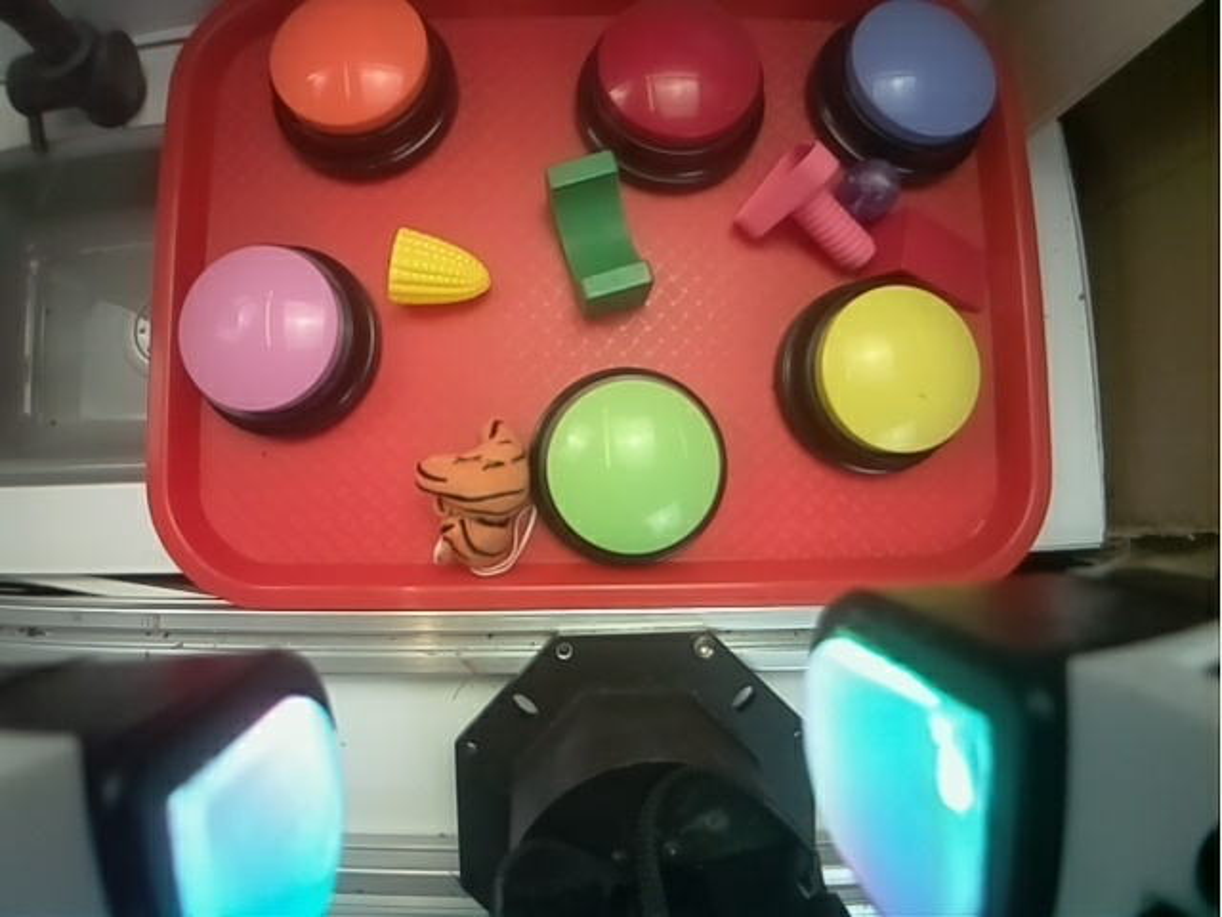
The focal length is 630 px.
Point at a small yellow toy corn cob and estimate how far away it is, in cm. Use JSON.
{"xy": [436, 268], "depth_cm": 26.5}
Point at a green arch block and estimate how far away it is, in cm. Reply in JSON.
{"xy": [594, 230], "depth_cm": 27.8}
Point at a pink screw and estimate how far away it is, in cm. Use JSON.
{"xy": [814, 205], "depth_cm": 26.6}
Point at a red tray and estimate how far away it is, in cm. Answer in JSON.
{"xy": [363, 543], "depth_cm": 28.5}
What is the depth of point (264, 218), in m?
0.29
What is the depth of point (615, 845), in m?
0.20
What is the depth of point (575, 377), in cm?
28.8
